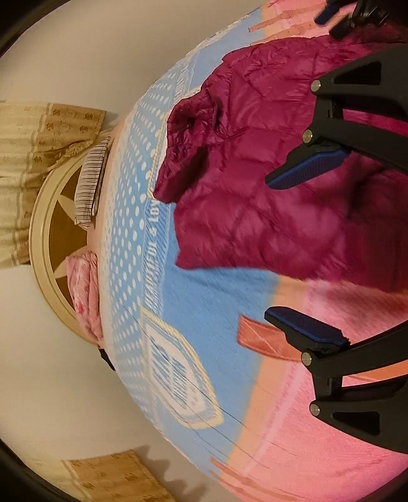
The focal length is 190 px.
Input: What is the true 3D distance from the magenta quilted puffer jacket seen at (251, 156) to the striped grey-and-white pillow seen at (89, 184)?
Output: 124.6 centimetres
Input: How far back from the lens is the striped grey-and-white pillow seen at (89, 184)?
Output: 104.5 centimetres
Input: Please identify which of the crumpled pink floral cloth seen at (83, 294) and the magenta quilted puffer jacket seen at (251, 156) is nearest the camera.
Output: the magenta quilted puffer jacket
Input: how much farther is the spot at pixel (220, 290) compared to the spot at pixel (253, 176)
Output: 7.1 centimetres
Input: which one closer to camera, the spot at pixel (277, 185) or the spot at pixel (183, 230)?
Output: the spot at pixel (277, 185)
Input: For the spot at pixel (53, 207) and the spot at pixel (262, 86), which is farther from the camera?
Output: the spot at pixel (53, 207)
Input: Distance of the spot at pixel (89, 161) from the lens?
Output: 102.7 centimetres
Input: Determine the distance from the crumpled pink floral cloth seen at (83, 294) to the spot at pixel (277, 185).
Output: 127.0 centimetres
